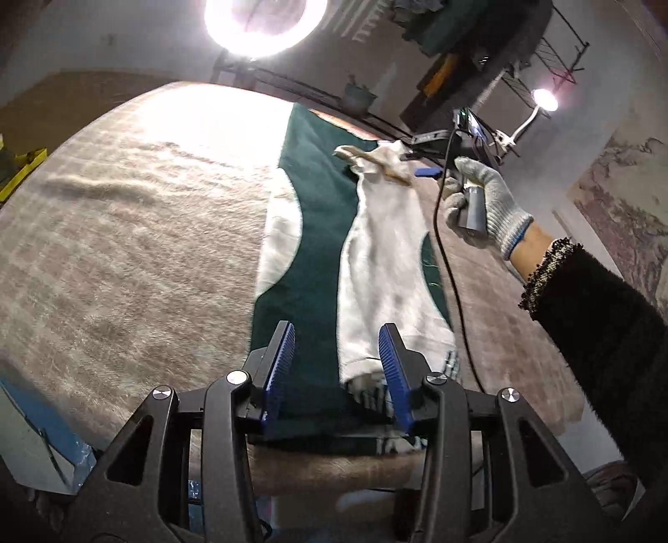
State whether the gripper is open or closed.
The gripper is open, with its two jaws apart.

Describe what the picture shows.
A gripper with dark jaws and blue pads faces a table covered in beige checked cloth, with green and white fabric laid on it, a bright ring light behind, and a gloved hand holding another device at the right.

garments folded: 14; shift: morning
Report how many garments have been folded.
14 garments

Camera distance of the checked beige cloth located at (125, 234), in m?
0.165

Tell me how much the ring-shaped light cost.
The photo can't show what the light cost, so I can't tell.

